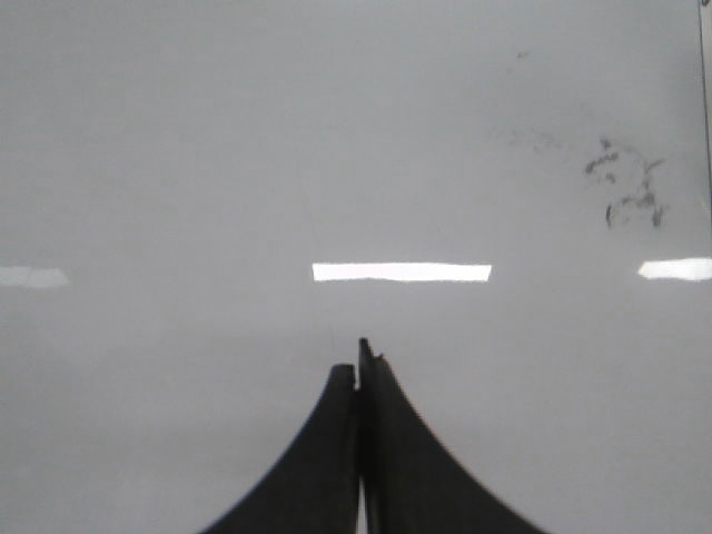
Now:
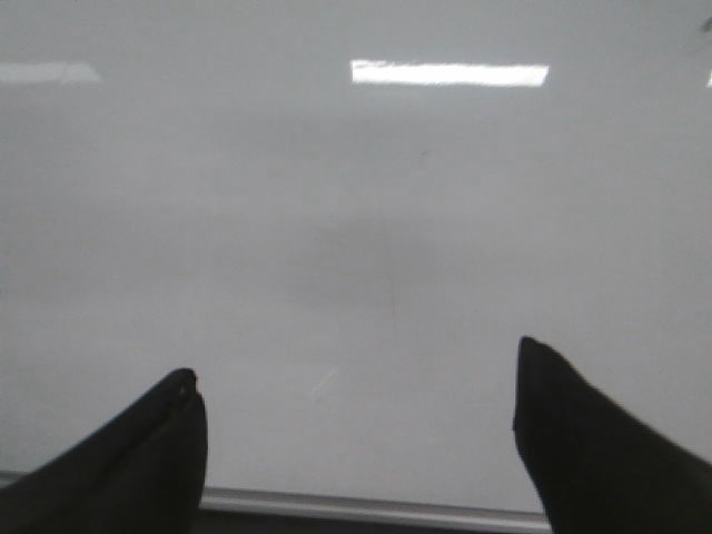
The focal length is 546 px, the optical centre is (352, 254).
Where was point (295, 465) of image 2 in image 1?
out of view
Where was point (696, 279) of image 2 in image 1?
[618, 383]
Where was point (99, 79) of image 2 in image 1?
[82, 224]
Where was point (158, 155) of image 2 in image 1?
[128, 287]
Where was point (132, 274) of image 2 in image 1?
[87, 404]
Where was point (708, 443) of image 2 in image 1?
out of view
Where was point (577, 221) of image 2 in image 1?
[505, 333]
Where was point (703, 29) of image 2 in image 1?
[579, 177]
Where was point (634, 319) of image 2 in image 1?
[570, 425]
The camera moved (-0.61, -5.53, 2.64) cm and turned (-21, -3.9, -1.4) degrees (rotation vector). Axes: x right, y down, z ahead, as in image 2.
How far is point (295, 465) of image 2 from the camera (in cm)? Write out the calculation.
In image 1: out of view, so can't triangulate
Depth by eye ~ 36.0 cm
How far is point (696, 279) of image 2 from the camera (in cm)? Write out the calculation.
In image 1: (618, 383)
Lens distortion: small
Corrected for the turn = (618, 383) rotated by (21, 3.9, 1.4) degrees = (659, 188)
Disparity in y = 188 - 279 = -91 px
Pixels from centre = 188 - 254 = -66 px
Depth = (focal length * move down - pixels from centre * move ahead) / disparity = (546 * (-5.53) - (-66) * 2.64) / (-91) = (-3019.38 - (-174.24)) / (-91) = -2845.14 / (-91) = 31.3 cm
